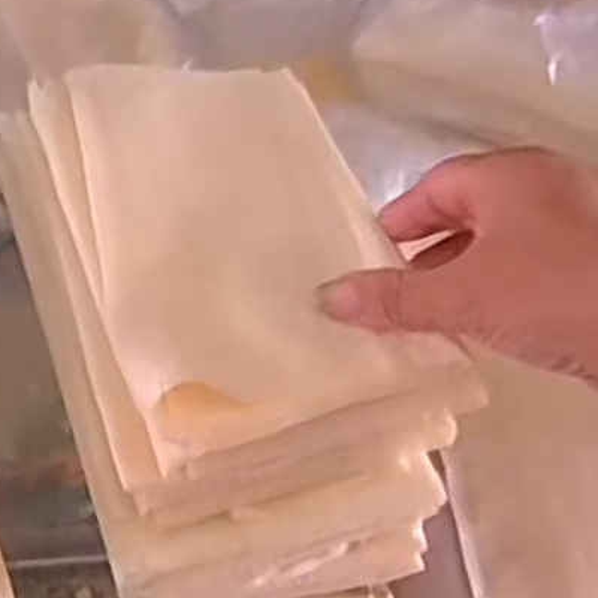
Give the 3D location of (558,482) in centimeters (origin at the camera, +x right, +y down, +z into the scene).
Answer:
(13.2, 9.3, 56.8)

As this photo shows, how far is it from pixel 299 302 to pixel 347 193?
0.262 ft

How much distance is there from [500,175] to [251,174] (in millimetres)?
132

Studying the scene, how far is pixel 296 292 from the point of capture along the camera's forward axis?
1.316 ft

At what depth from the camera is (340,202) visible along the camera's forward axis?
1.486 ft

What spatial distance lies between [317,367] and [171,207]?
0.105 m

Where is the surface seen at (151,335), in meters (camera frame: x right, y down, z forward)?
(-0.049, 0.012, 0.368)

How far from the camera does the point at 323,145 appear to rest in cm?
49.6

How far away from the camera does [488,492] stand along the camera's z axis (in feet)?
1.861

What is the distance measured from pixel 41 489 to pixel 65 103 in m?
0.170

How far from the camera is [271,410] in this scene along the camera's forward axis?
354 mm

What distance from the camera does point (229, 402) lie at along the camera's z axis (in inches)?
13.88

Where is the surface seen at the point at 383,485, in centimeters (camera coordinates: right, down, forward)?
(3.0, 6.6, 39.3)

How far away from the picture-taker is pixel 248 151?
0.482 m

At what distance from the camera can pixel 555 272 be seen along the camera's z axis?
13.42 inches

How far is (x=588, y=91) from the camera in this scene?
70.3cm
